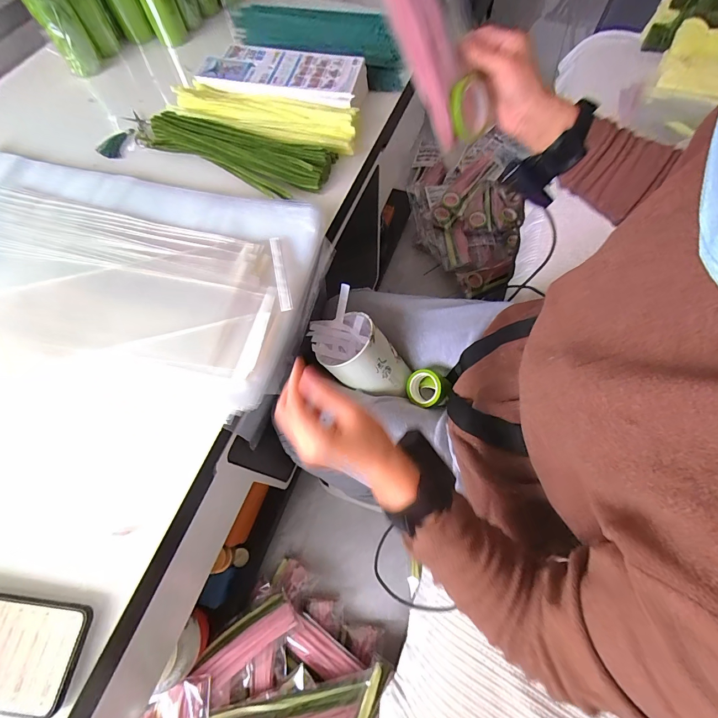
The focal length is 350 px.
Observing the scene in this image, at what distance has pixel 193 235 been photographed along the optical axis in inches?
19.58

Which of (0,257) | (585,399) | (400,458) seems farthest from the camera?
(0,257)

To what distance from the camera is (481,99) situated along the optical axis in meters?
0.391

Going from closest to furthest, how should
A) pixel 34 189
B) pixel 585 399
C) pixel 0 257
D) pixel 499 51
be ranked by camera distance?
pixel 585 399 → pixel 499 51 → pixel 0 257 → pixel 34 189

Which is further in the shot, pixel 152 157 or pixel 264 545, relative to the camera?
pixel 264 545

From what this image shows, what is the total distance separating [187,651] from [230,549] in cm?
16.2

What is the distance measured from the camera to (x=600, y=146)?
1.251ft

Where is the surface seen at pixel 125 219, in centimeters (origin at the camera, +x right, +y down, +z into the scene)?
(-34.1, -20.4, 52.0)

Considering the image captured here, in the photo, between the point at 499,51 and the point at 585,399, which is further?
the point at 499,51

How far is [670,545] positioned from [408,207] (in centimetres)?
119.7

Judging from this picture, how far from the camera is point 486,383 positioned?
41.1 centimetres

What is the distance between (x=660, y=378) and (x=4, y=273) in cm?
72.2

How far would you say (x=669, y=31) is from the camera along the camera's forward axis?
97.9cm

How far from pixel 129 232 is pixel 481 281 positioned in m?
0.926

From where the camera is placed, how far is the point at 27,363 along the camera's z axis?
0.446m

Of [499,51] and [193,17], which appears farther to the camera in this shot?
[193,17]

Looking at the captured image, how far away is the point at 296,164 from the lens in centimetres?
54.3

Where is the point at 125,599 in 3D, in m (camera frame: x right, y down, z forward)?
(-0.227, 0.235, 0.341)

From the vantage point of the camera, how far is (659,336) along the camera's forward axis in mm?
214

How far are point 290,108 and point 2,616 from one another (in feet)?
2.458

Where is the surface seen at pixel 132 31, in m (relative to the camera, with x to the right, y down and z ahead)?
(-0.477, -0.693, 0.756)

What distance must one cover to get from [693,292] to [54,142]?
119.2cm

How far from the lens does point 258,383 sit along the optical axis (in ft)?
1.350
